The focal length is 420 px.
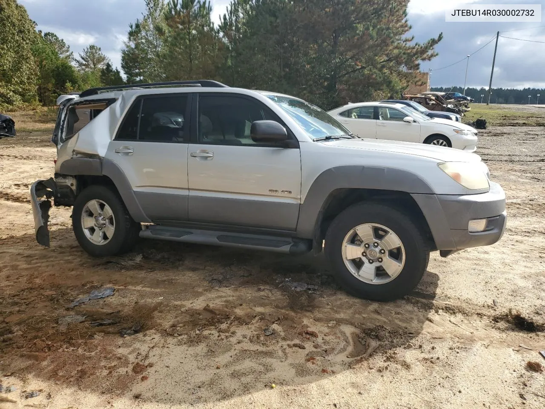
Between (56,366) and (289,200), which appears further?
(289,200)

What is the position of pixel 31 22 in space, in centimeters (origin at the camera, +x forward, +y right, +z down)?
(3534, -2032, -1533)

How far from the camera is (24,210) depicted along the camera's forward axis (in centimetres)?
706

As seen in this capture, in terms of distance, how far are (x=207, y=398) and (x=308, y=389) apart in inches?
23.8

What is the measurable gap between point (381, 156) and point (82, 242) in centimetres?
342

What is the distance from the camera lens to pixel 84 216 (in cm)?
479

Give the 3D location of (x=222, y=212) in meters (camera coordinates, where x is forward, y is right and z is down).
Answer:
(4.12, -0.49, 0.08)

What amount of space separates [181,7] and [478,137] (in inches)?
644

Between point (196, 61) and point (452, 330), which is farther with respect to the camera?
point (196, 61)

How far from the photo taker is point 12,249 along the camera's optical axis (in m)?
5.18

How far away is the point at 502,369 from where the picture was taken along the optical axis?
2.74 metres

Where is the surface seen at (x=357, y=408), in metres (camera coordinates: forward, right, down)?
(2.38, 0.48, 1.16)

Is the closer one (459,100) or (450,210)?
(450,210)

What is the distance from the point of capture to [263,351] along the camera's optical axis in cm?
293

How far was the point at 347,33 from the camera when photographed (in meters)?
19.9

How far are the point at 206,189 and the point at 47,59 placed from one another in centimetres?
4558

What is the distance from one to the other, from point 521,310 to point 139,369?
3.06 meters

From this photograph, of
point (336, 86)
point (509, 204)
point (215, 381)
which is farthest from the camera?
point (336, 86)

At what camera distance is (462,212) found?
3.33 m

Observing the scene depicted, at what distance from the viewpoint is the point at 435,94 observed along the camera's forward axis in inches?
1211

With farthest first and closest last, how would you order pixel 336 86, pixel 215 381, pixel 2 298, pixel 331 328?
1. pixel 336 86
2. pixel 2 298
3. pixel 331 328
4. pixel 215 381

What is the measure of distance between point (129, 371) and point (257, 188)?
1.89 metres

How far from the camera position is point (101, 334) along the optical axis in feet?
10.5
